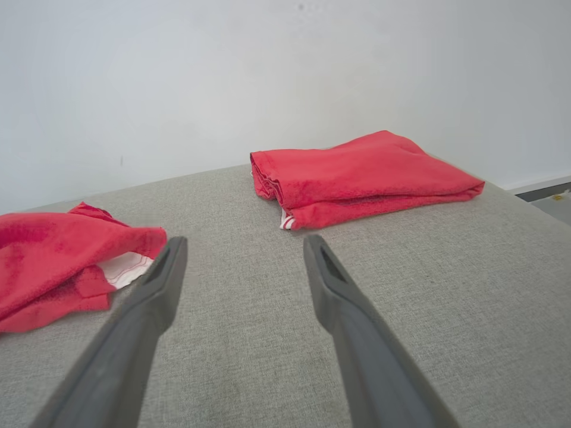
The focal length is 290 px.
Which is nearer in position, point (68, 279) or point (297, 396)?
point (297, 396)

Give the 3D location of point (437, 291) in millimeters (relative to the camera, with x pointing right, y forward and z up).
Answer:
(106, 211, -55)

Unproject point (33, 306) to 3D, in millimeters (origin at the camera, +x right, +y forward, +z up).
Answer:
(-185, 189, -67)

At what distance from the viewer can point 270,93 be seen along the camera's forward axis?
56.7 centimetres

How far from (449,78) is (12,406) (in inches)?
31.68

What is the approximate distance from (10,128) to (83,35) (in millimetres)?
215

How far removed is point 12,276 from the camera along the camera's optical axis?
0.665ft

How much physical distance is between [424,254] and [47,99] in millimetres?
621

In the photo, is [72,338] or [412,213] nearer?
[72,338]

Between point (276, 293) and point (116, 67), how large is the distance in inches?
19.69

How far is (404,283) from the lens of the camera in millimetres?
217

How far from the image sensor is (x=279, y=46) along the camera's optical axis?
537 millimetres

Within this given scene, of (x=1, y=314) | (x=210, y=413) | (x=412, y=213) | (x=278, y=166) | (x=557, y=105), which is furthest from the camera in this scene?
(x=557, y=105)

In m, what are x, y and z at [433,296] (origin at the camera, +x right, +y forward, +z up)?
(0.102, 0.207, -0.057)

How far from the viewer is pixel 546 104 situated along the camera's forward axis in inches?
28.61

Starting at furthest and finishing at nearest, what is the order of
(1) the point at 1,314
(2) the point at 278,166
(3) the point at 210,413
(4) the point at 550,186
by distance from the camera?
(4) the point at 550,186 > (2) the point at 278,166 > (1) the point at 1,314 > (3) the point at 210,413

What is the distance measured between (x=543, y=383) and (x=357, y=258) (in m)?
0.128

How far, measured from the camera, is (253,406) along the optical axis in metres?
0.151

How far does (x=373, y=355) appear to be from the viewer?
6.9 centimetres

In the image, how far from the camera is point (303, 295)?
0.210m

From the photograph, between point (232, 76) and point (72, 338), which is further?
point (232, 76)

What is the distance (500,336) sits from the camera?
18.2cm

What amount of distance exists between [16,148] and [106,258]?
1.572ft
